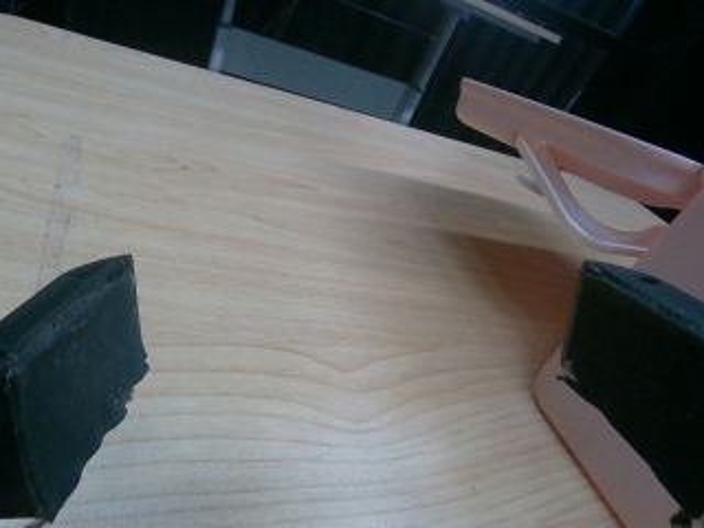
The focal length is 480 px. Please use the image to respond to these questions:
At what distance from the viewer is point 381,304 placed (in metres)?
0.251

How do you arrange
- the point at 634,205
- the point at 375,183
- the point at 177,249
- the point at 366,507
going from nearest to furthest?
the point at 366,507 → the point at 177,249 → the point at 375,183 → the point at 634,205

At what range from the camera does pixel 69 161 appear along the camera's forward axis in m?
0.234

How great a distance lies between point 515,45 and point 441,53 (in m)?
0.204

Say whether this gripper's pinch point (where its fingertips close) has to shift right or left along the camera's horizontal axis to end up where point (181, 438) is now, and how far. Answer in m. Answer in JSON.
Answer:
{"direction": "left", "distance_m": 0.054}

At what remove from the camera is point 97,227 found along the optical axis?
207mm

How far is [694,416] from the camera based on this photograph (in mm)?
71

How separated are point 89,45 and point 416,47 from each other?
1160 millimetres

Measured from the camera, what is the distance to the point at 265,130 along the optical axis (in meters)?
0.363

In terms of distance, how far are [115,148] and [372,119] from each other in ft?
0.960

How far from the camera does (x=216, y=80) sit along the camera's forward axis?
1.343ft

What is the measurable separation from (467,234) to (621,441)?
7.44 inches

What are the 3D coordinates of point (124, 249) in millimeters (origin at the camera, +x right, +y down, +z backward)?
(-101, -6, -202)

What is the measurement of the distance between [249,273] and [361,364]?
68 mm

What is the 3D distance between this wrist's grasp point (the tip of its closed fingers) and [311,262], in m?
0.141

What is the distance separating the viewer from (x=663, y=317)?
0.077m

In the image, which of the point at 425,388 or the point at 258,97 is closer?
the point at 425,388

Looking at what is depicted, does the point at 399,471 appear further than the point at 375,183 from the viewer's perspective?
No

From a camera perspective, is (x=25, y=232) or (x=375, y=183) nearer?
(x=25, y=232)

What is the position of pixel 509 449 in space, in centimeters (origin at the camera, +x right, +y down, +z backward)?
(6.6, 7.9, -20.8)

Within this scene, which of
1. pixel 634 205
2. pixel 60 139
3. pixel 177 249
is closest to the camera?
pixel 177 249

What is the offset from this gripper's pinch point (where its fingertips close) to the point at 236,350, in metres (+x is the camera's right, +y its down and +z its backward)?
(-0.045, 0.027, -0.073)

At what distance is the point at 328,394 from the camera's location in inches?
7.46

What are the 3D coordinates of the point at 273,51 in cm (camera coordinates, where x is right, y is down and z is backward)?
(-20.3, -54.6, -121.3)

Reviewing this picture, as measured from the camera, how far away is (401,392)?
0.680 ft

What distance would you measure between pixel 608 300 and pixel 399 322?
0.162 meters

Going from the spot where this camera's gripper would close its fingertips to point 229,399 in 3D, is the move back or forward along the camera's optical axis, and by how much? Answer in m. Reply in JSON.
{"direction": "forward", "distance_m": 0.054}
